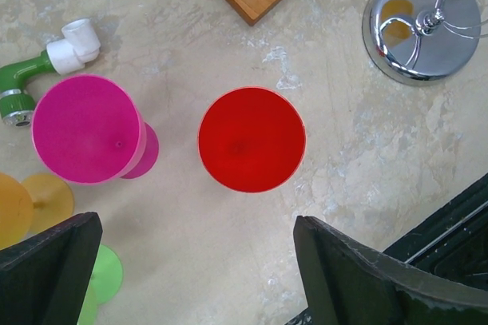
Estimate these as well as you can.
Q: Is the list [the red cup seen at x=252, y=132, the pink cup seen at x=95, y=140] already sorted by image x from largest to smallest, with x growing rightward?
A: yes
Q: Is the pink cup seen at x=95, y=140's pixel column index in the image lower than the red cup seen at x=252, y=132's?
A: yes
